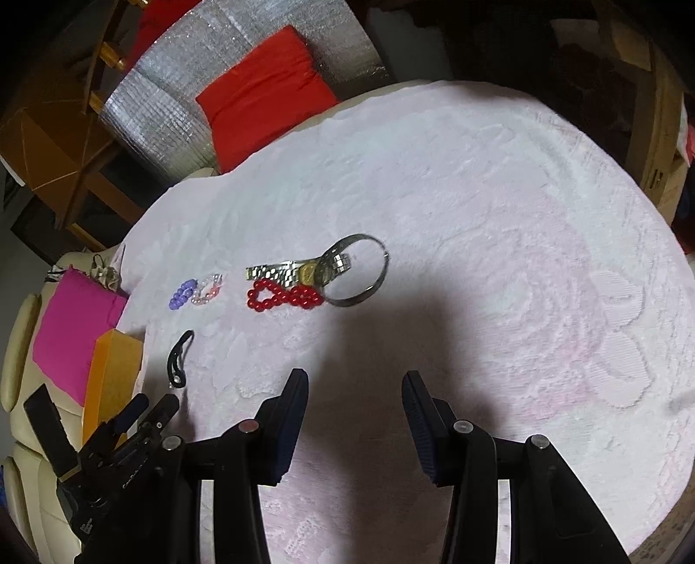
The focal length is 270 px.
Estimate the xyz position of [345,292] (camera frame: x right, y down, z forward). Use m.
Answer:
(-0.004, -0.009, 0.190)

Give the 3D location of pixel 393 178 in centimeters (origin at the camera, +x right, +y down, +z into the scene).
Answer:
(3.9, -11.8, 22.5)

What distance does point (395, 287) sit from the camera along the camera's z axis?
173 mm

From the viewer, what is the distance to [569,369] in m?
0.102

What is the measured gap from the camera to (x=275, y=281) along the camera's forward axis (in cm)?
22.5

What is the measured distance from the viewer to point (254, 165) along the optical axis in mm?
438

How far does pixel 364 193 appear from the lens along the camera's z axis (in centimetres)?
23.3

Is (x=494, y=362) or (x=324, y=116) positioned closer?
(x=494, y=362)

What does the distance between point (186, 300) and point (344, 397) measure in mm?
253

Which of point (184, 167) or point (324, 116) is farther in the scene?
point (184, 167)

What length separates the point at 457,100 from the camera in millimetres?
256

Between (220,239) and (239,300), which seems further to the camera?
(220,239)

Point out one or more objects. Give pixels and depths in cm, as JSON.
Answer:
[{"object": "metal watch", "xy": [300, 271], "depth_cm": 22.1}]

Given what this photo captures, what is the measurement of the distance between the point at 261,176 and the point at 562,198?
40.8 centimetres

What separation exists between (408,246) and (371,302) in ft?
0.159

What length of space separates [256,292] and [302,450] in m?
0.144

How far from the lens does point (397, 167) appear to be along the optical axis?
0.232m

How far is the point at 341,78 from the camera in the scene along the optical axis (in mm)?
649
